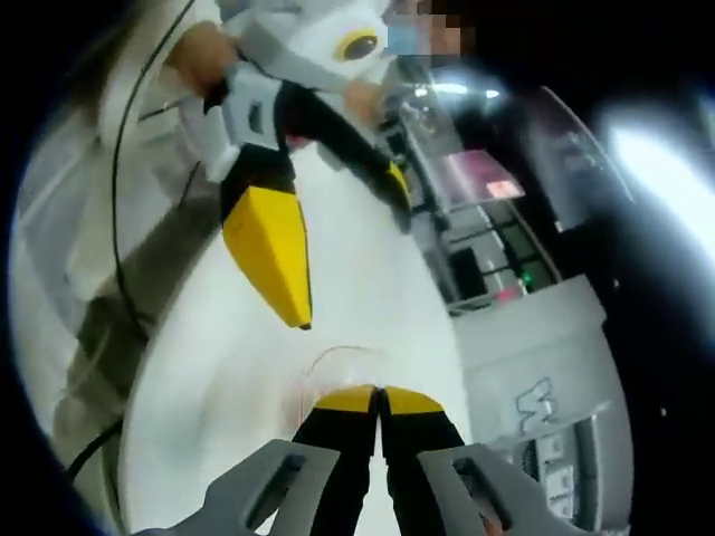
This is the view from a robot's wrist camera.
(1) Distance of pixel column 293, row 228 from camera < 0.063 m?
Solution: no
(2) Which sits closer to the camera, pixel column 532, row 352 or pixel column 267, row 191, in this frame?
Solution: pixel column 267, row 191
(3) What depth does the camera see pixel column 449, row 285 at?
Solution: ~2.709 m
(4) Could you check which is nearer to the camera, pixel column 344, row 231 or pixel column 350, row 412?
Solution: pixel column 350, row 412
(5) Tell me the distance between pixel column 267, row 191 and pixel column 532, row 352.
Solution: ~3.019 m
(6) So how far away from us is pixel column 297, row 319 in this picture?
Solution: ~0.082 m
